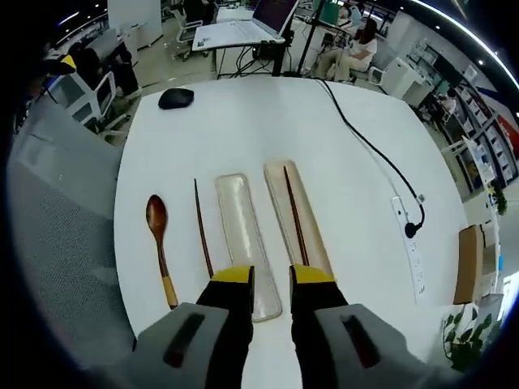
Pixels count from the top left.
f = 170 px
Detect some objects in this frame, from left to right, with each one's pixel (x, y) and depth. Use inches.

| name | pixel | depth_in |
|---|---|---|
| wooden spoon | [156, 210] | 9.1 |
| black computer mouse | [172, 98] | 13.1 |
| beige rectangular tray | [244, 241] | 9.8 |
| beige rectangular tray | [275, 178] | 11.8 |
| black power cord | [410, 228] | 11.3 |

